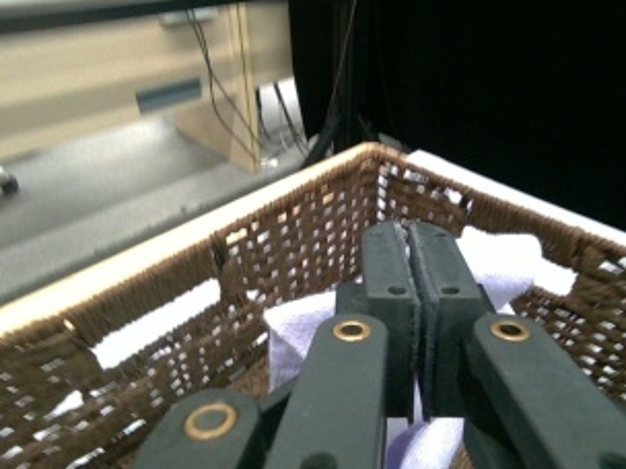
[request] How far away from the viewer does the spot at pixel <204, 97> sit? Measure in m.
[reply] 1.52 metres.
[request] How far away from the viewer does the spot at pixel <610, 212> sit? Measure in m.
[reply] 1.14 metres.
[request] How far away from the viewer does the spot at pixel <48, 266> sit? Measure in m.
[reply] 1.37 metres.
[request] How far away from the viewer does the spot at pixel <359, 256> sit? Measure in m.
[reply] 0.38 metres.
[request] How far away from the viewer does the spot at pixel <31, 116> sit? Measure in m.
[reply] 1.23 metres.
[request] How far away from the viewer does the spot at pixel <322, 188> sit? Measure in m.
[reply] 0.32 metres.
